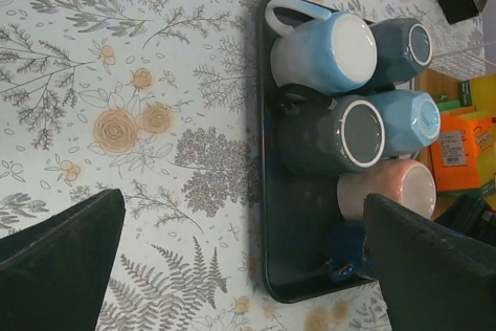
To centre the mug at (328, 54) by extending the frame, which side should I extend, left or right? Answer in JSON.
Answer: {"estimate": "right"}
Splitting the image down the middle, would the right piece hold less or more of the mug than the left piece? Answer in JSON.
Answer: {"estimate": "more"}
